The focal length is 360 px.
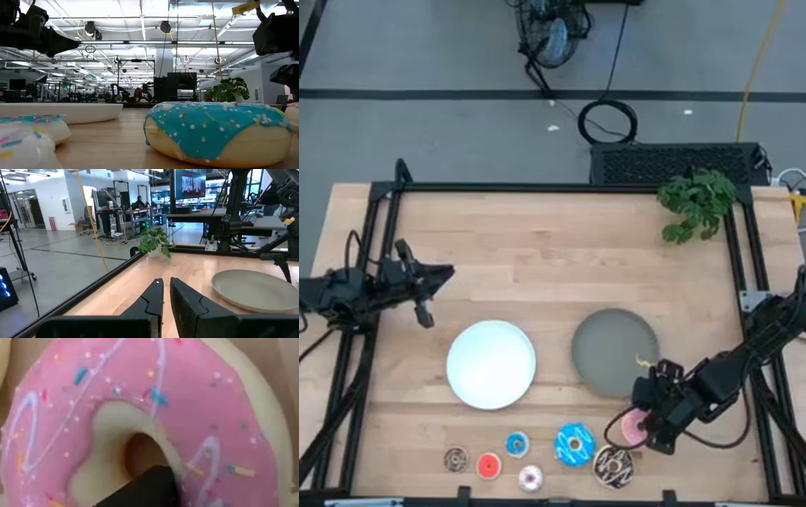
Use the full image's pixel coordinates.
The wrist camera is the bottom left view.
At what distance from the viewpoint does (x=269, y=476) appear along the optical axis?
0.08 meters

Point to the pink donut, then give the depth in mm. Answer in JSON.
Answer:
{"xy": [145, 452], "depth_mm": 109}

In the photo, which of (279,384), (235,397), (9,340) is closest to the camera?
(235,397)

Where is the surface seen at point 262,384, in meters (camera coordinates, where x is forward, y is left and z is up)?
(0.081, -0.026, 0.009)

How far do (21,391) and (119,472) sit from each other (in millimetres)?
33

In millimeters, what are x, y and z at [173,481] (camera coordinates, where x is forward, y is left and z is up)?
(92, -6, -15)

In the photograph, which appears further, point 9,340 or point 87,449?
point 9,340

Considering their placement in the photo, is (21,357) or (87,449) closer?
(87,449)

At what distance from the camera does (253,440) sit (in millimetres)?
77

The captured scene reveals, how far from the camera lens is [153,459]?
10.9 cm

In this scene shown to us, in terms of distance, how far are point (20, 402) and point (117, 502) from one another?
3.8 cm

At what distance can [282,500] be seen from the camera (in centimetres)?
8.1

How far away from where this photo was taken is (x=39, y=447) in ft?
0.31

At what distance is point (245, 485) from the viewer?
0.261ft

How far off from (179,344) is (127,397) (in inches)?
0.66

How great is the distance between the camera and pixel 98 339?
86mm

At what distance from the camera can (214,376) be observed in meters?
0.08
